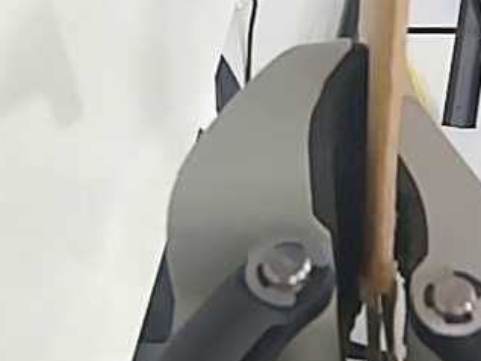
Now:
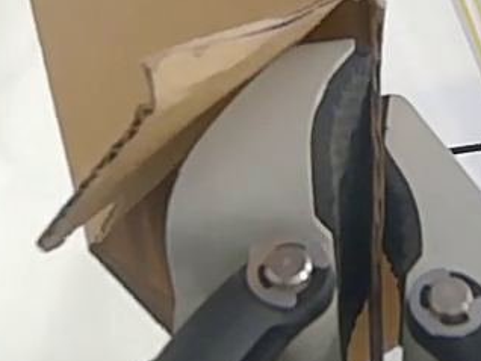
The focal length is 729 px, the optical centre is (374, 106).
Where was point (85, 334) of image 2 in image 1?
[27, 139]
